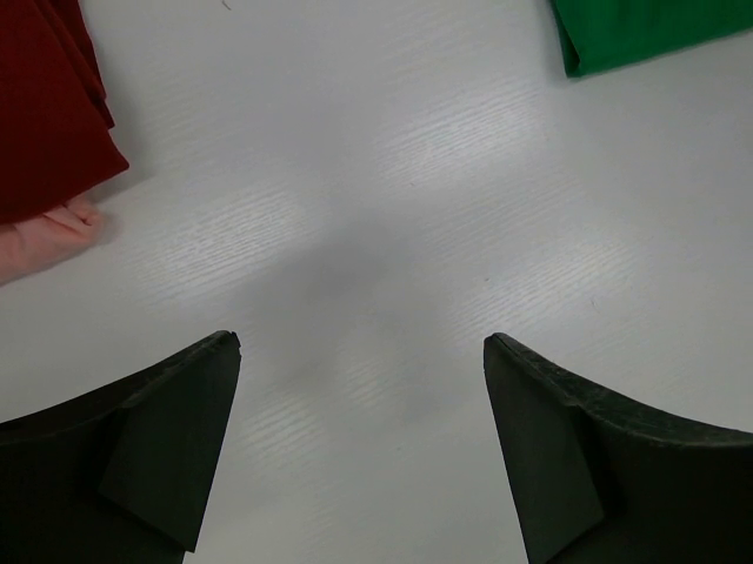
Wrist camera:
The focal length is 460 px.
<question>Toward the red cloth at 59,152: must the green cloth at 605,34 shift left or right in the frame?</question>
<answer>left</answer>
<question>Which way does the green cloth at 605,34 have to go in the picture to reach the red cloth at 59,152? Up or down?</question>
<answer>down</answer>
